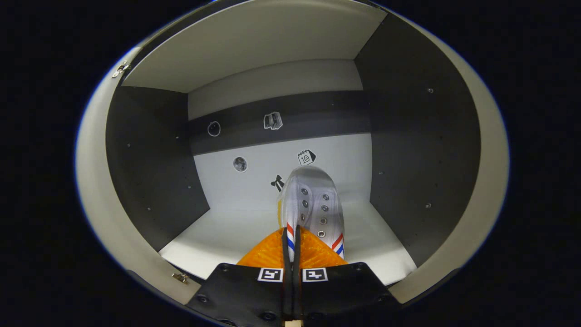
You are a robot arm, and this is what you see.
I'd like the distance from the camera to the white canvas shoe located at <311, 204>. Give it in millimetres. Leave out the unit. 152
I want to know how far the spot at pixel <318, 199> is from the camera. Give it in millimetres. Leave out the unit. 156
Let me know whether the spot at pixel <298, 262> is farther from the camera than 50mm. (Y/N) Y
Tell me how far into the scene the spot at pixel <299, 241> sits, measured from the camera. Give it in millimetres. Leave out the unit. 105
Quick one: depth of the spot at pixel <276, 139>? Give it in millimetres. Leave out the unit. 321
